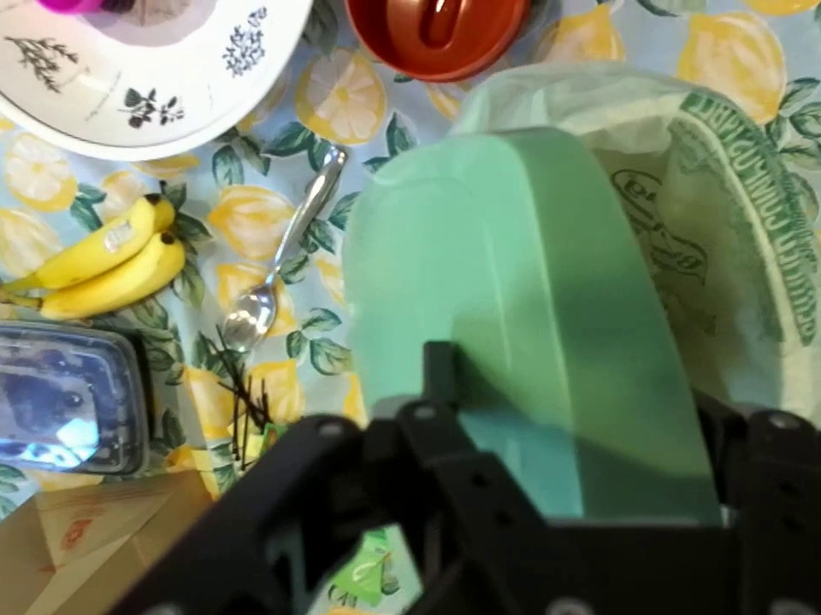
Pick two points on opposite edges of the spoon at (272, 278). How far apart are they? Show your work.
Real size ~ 20.2 cm
Endpoints: (233, 349), (345, 152)
Size in pixels = sqrt((345 - 233)**2 + (349 - 152)**2) = 227 px
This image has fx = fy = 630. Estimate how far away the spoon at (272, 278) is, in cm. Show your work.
Depth = focal length * real size / size in pixels = 630 * 20.2 / 227 = 56.1 cm
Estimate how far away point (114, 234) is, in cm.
53.8
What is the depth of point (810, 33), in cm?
43.8
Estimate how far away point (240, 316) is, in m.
0.562
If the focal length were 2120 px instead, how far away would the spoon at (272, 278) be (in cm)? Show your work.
Depth = focal length * real size / size in pixels = 2120 * 20.2 / 227 = 188.7 cm
